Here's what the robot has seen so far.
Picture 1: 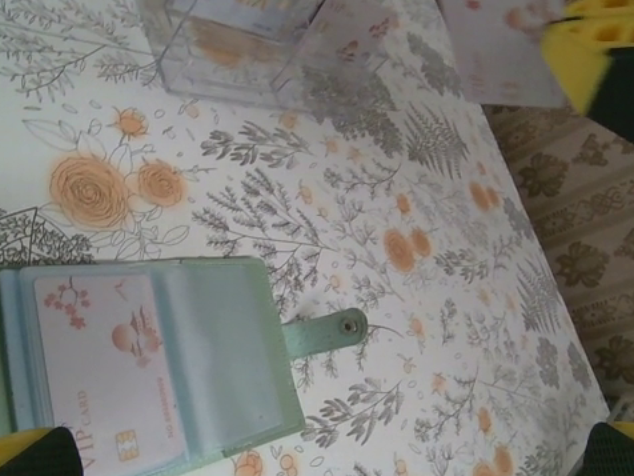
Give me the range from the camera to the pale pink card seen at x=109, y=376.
Looks like 22.6 centimeters.
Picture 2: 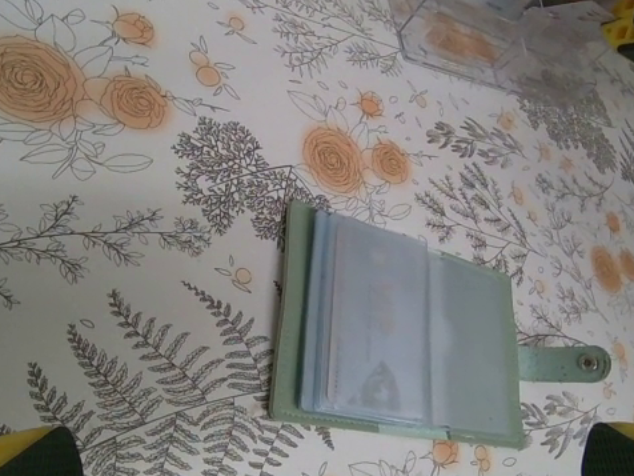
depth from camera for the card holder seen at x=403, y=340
25.6 centimeters.
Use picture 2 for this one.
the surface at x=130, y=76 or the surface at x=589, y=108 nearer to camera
Closer: the surface at x=130, y=76
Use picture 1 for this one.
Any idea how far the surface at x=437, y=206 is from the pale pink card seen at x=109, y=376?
Best guess: 38.1 centimeters.
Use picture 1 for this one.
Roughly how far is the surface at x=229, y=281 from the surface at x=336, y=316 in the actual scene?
It's about 6.8 centimeters.
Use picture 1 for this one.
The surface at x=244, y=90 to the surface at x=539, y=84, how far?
approx 20.5 centimeters
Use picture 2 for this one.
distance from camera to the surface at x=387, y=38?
The surface at x=387, y=38 sits about 35.2 centimeters away.
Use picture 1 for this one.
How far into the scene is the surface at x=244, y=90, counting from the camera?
It's about 38.1 centimeters away.
